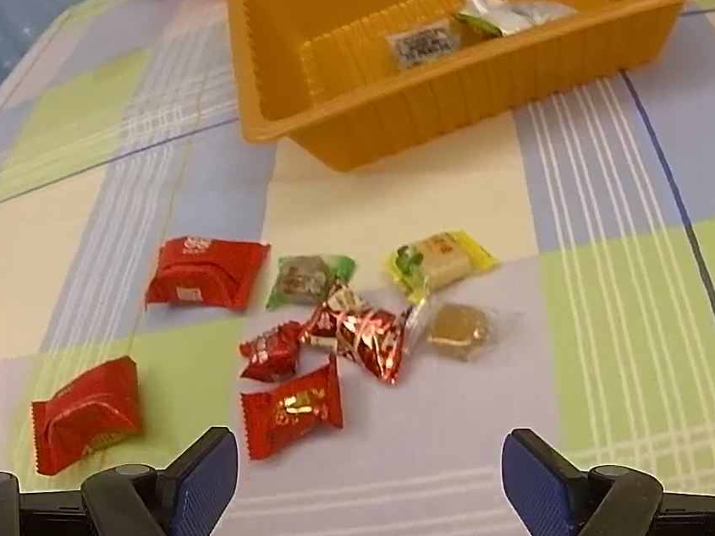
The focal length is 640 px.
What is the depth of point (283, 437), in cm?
26.0
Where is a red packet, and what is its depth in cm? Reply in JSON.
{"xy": [195, 270], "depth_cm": 31.7}
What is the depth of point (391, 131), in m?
0.336
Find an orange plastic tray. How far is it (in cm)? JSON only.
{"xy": [321, 79], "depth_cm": 42.4}
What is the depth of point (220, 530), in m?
0.250
